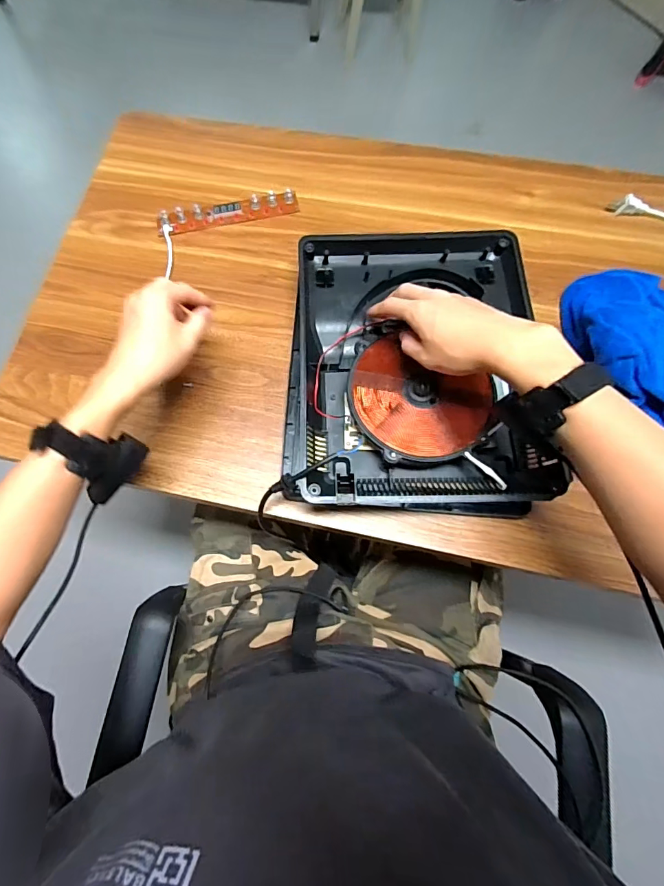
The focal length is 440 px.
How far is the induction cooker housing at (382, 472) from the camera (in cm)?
52.1
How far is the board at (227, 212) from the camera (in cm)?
63.2
